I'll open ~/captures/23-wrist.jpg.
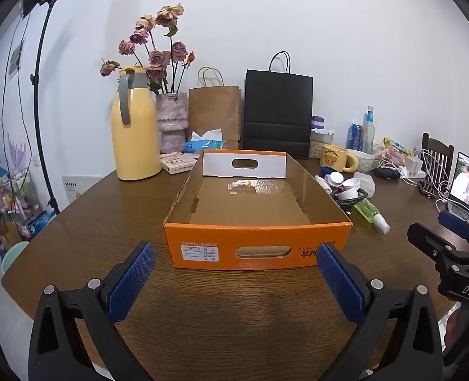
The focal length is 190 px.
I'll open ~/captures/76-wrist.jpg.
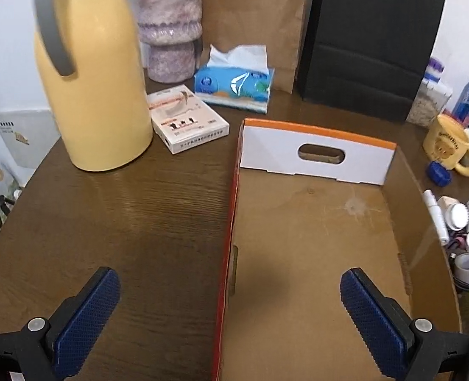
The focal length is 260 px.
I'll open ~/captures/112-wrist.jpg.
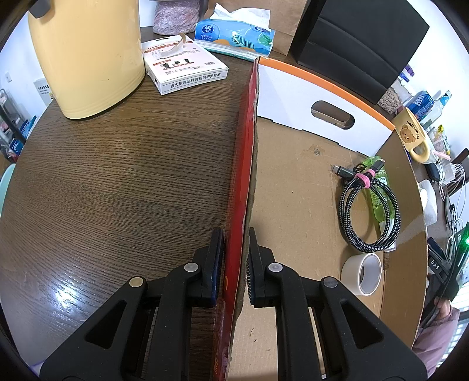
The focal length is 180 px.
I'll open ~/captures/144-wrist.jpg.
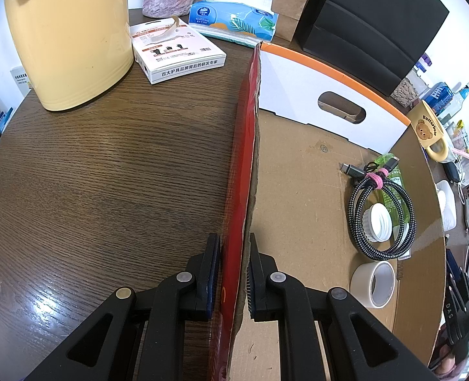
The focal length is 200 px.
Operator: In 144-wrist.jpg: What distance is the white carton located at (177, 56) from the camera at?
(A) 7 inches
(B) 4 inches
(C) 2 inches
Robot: A
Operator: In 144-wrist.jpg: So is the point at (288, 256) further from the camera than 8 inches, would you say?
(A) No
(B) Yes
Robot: A
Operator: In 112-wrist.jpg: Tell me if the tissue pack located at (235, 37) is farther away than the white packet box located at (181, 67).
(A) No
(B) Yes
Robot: B
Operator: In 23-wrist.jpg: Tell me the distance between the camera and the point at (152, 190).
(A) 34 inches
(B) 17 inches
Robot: B
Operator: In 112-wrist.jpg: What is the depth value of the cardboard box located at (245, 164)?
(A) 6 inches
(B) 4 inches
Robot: B
